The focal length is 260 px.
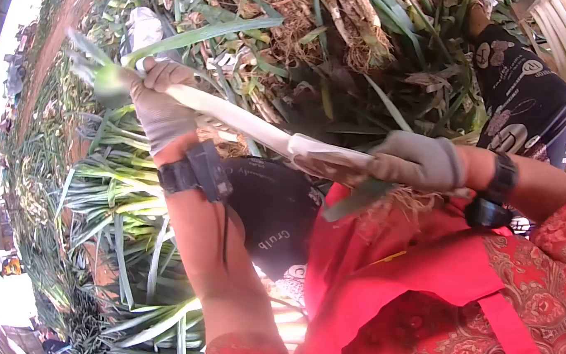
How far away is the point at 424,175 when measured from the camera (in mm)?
227

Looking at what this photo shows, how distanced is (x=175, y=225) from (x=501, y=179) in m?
0.396

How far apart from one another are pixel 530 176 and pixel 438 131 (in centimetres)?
34.4

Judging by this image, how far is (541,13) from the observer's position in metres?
0.266

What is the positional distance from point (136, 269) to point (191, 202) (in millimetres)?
783

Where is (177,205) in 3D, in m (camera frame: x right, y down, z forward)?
(-0.130, 0.035, 0.292)

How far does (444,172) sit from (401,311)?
0.495ft

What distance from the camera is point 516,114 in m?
0.285

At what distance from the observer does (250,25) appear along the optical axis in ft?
1.620

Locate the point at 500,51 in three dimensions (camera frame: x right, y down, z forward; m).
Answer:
(0.469, -0.278, 0.355)

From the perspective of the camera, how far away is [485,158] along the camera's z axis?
0.217m

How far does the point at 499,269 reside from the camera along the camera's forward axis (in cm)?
17.0

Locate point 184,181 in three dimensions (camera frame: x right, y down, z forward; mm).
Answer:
(-119, 7, 290)

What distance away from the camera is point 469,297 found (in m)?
0.154

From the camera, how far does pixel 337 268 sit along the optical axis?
374mm

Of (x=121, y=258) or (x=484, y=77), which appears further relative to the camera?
(x=121, y=258)

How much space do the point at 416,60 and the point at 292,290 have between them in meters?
0.596

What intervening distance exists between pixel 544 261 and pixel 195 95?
41.9 centimetres

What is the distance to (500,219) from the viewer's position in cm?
21.6
